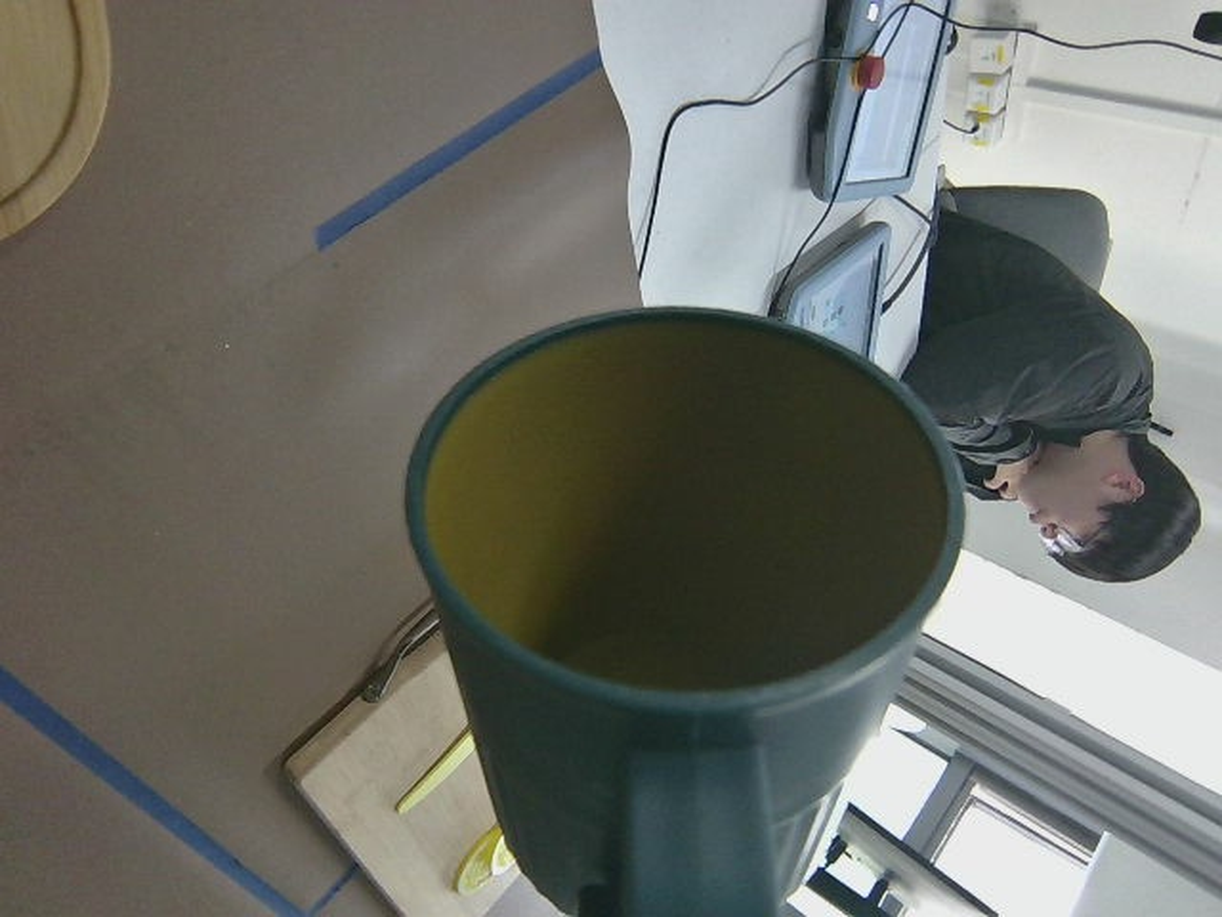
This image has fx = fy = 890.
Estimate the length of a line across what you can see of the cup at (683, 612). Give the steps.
Physical size ≈ 6.3 cm
Endpoints: (440, 612), (927, 612)
Apparent size = 927 - 440 = 487 px
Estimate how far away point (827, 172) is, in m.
0.880
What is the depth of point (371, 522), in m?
0.482
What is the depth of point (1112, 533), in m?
1.444
